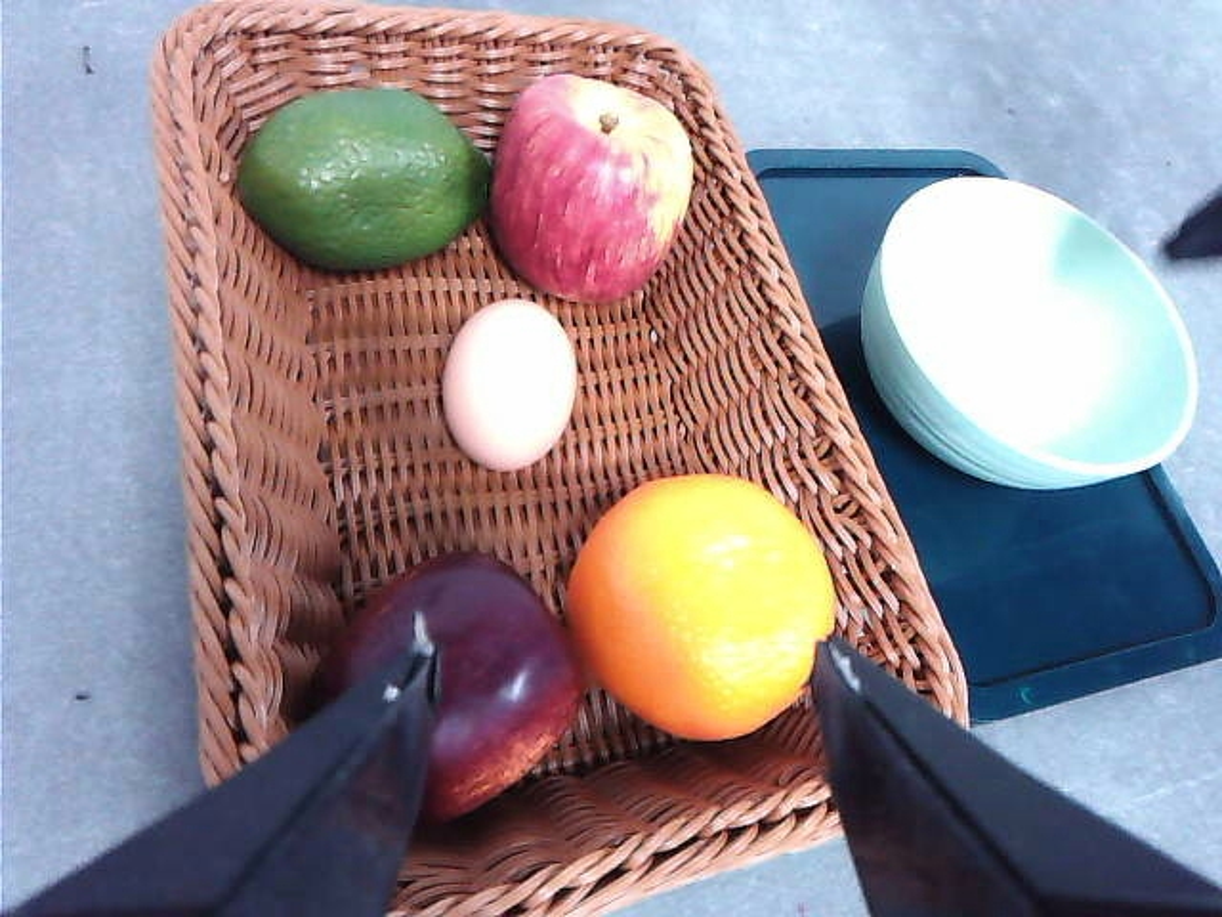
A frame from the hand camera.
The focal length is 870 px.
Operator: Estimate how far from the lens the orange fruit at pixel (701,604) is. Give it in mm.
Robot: Approx. 232 millimeters.
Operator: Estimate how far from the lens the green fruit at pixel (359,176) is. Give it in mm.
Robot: Approx. 279 millimeters.
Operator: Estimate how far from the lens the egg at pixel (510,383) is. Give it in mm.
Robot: Approx. 272 millimeters.
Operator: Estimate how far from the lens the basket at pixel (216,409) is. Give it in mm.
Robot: Approx. 226 millimeters.
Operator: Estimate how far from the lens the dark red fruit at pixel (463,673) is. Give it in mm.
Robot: Approx. 207 millimeters.
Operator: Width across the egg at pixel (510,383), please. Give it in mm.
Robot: Approx. 43 millimeters.
